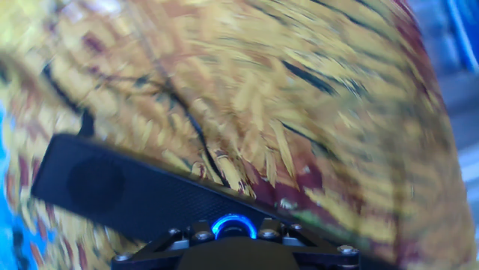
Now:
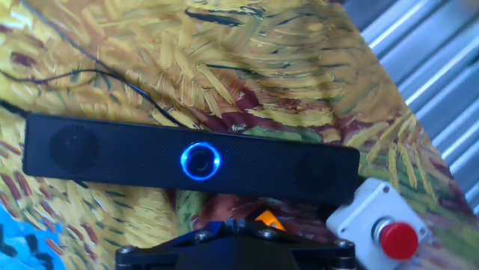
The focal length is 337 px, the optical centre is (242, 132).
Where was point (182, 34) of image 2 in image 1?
[270, 82]
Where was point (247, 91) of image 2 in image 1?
[313, 169]
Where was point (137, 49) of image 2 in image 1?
[216, 79]
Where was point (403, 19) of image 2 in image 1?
out of view
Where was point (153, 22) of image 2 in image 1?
[244, 59]
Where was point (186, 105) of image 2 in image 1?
[244, 158]
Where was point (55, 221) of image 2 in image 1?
[50, 228]
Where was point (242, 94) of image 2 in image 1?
[307, 169]
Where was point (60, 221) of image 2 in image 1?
[56, 229]
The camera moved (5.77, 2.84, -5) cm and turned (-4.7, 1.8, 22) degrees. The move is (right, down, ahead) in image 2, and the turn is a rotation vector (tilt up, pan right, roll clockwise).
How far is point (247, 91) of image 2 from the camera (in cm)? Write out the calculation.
In image 1: (313, 169)
Lens distortion: small
Without the rotation = (313, 169) rotated by (4.7, -1.8, -22) degrees = (305, 115)
Shift in x = 305 - 247 = 58 px
Pixels from centre = 305 - 242 = 63 px
Depth = (focal length · move right - pixels from centre · move ahead) / shift = (337 · 5.77 - 63 · (-5)) / 58 = (1944.49 - (-315)) / 58 = 2259.49 / 58 = 39.0 cm
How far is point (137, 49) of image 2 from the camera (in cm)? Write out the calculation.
In image 1: (216, 79)
Lens distortion: small
Without the rotation = (216, 79) rotated by (4.7, -1.8, -22) degrees = (181, 67)
Shift in x = 181 - 137 = 44 px
Pixels from centre = 181 - 242 = -61 px
Depth = (focal length · move right - pixels from centre · move ahead) / shift = (337 · 5.77 - (-61) · (-5)) / 44 = (1944.49 - 305) / 44 = 1639.49 / 44 = 37.3 cm
